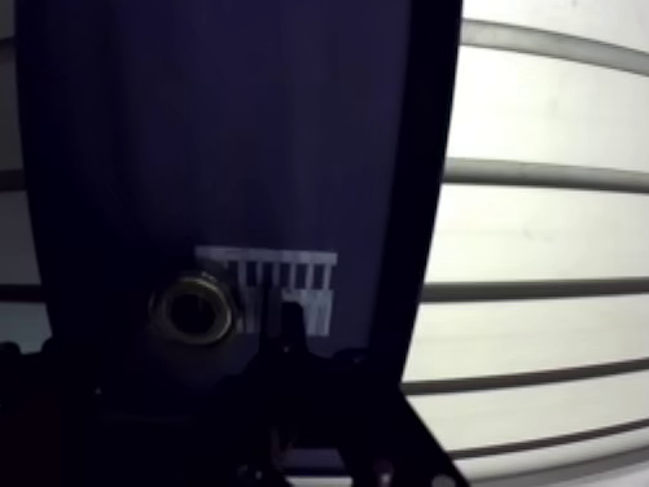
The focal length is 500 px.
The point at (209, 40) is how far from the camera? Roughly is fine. 14 centimeters
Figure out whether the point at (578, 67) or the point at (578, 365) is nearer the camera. The point at (578, 67)
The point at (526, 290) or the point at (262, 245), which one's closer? The point at (262, 245)
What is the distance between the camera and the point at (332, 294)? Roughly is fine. 18 centimeters
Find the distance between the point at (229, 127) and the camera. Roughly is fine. 16 centimeters
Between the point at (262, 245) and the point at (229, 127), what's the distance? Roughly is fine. 4 centimeters
